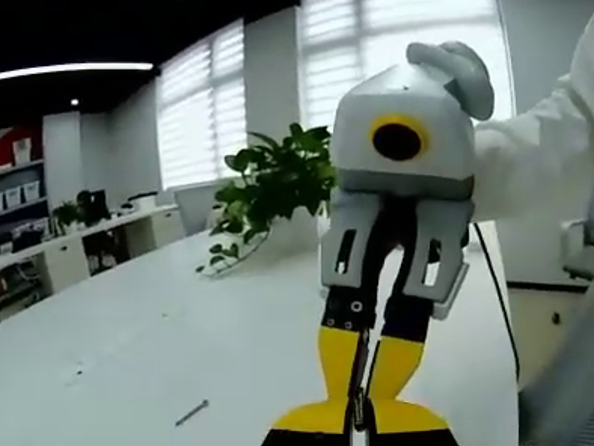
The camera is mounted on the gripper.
the point at (483, 294) distance from viewpoint: 0.490m.
measured depth of the point at (419, 222): 0.162m.
distance camera to the point at (440, 368): 0.324m.
the point at (453, 268) distance from lens: 0.142m.
distance camera to the point at (394, 174): 0.159m.
the point at (134, 300) depth: 0.679m.
lens-to-point at (302, 394) distance: 0.325m.
the point at (483, 294)–the point at (134, 300) distance: 0.753m.
